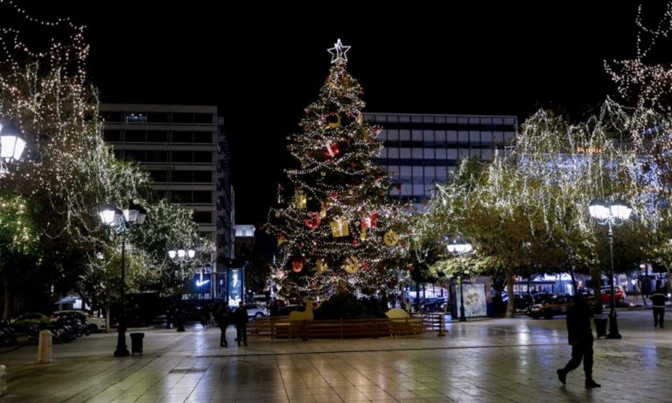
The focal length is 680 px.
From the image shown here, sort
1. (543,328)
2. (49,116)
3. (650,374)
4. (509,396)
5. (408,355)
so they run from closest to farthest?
(509,396) → (650,374) → (408,355) → (49,116) → (543,328)

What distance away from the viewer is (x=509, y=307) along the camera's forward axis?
44062 mm

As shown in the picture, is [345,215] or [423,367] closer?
[423,367]

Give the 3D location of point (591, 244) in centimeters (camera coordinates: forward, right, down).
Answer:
(3772, 1420, 240)

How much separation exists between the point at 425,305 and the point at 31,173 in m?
41.2

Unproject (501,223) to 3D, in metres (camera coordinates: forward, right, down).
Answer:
(39.66, 9.67, 1.30)

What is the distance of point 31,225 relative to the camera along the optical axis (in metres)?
24.6

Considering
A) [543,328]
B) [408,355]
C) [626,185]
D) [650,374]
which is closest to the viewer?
[650,374]

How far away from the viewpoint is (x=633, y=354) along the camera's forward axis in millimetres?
18594

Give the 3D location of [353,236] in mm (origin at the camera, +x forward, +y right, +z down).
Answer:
(34594, 868, 1803)

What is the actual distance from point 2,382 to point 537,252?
33461 mm

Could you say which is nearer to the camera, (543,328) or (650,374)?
(650,374)

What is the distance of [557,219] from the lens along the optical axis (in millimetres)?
39125

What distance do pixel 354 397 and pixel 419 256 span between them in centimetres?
4117

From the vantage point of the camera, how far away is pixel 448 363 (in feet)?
57.5

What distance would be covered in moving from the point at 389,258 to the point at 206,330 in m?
11.8

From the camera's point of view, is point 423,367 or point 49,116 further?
point 49,116

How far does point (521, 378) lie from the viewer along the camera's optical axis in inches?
550

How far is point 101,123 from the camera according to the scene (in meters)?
34.1

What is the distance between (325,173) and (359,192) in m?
2.02

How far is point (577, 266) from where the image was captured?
47.5 meters

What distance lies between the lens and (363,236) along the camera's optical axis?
34.2 m

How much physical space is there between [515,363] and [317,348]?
8.52 m
